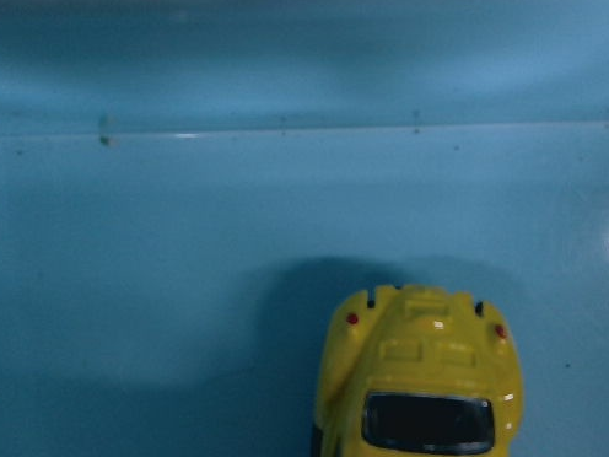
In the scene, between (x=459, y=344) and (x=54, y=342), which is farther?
(x=54, y=342)

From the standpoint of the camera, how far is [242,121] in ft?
0.503

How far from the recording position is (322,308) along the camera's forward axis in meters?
0.159

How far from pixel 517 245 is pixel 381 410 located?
0.220 feet

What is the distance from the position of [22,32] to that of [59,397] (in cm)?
10.7

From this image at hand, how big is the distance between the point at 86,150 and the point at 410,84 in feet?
0.294

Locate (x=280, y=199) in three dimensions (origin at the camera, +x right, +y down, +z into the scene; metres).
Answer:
(-0.007, -0.008, 0.157)

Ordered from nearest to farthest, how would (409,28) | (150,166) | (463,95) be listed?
(409,28), (463,95), (150,166)

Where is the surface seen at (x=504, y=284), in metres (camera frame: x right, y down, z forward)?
(0.055, 0.015, 0.154)

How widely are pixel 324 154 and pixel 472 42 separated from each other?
0.188 ft

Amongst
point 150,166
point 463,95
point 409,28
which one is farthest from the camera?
point 150,166

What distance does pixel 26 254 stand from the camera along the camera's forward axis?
6.47 inches

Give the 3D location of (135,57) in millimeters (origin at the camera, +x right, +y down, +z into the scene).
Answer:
(-33, -34, 114)

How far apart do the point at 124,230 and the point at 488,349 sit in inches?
4.00

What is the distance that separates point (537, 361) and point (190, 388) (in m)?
0.099

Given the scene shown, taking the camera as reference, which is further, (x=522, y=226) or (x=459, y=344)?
(x=522, y=226)

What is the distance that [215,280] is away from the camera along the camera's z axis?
0.528 feet

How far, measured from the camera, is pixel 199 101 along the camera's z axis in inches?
5.59

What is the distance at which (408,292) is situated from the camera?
0.127m

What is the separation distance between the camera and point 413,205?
154 mm

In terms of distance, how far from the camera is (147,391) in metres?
0.166

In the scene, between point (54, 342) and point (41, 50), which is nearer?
point (41, 50)

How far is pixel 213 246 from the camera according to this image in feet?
0.524
